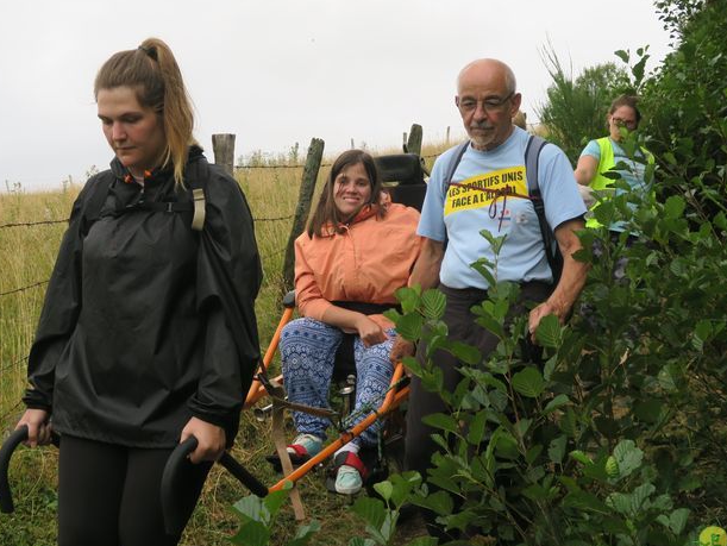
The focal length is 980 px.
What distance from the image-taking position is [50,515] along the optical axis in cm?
502

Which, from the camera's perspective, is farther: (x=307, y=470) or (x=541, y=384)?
(x=307, y=470)

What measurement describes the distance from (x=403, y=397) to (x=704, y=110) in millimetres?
2217

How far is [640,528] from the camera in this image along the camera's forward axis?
1.55m

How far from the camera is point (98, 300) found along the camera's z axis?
2.73m

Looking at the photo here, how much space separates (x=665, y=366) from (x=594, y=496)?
0.57 meters

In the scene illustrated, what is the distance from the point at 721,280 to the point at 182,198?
4.72 ft

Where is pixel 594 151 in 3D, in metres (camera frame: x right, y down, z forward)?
(1.45, -0.76, 6.13)

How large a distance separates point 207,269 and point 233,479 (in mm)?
2937

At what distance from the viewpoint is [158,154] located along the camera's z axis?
2799mm

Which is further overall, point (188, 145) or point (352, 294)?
point (352, 294)

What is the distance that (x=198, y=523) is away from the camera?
4935 mm

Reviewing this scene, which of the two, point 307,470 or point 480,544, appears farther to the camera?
point 307,470

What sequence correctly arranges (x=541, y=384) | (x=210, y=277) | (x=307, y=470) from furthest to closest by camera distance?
(x=307, y=470) > (x=210, y=277) > (x=541, y=384)

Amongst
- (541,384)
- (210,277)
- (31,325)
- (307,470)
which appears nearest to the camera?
(541,384)

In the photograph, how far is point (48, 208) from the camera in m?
12.7

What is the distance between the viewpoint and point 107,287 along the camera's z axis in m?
2.70

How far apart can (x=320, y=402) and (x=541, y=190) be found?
5.81 feet

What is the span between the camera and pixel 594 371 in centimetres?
230

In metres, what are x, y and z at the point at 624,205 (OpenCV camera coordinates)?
(0.65, -0.17, 2.44)

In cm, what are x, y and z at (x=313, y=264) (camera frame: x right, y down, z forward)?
(-26, -4, 509)

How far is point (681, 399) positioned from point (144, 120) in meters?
1.59

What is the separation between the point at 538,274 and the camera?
365cm
